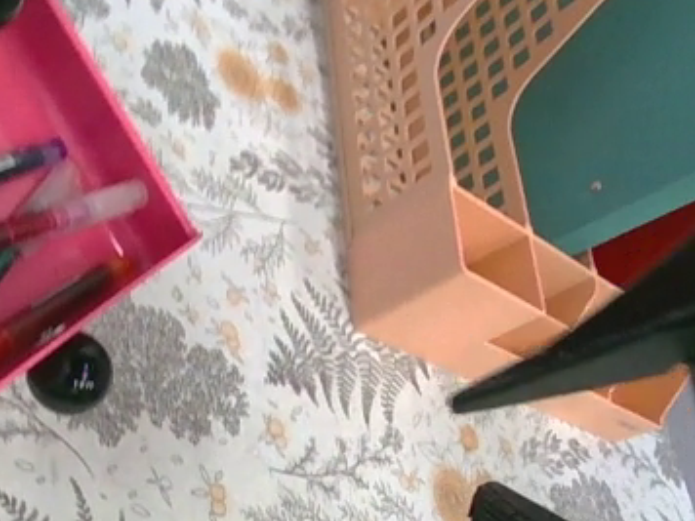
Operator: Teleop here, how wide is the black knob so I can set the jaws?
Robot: 2.8 cm
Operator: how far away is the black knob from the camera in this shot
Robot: 29.0 cm
